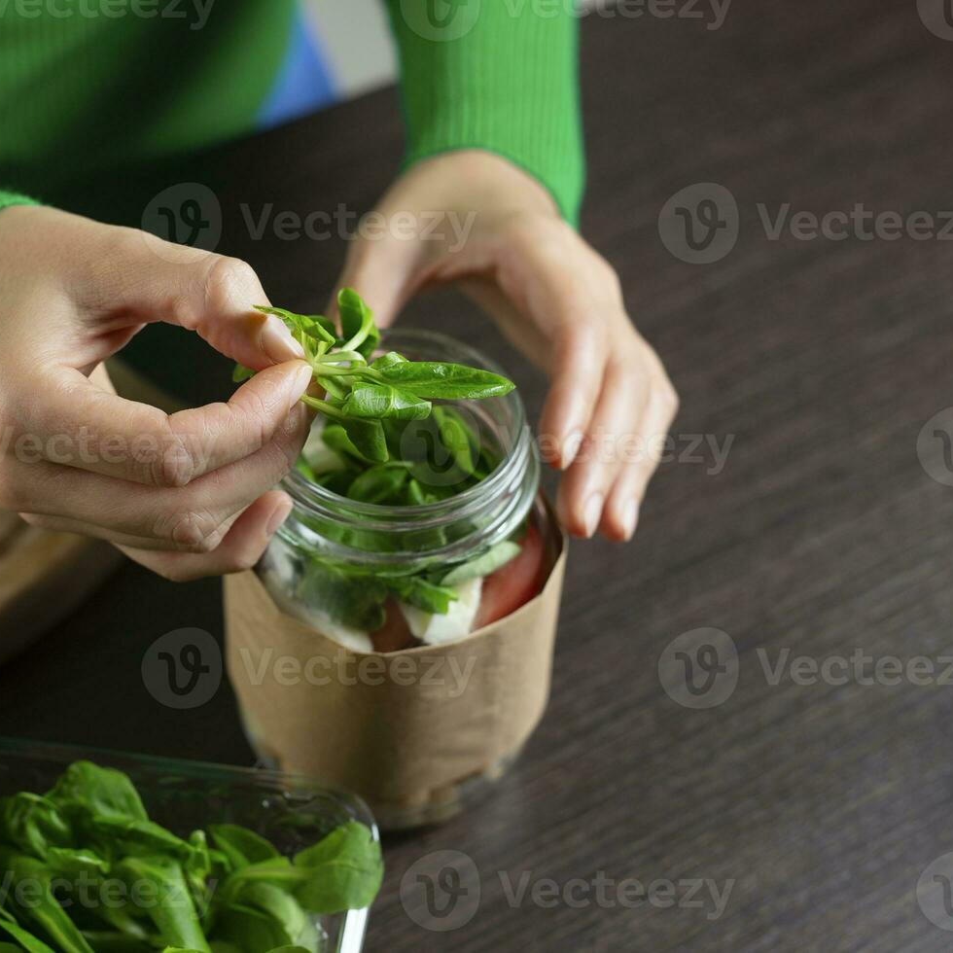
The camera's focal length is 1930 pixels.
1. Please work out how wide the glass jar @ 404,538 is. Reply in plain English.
About 8.8 cm, judging by the image.
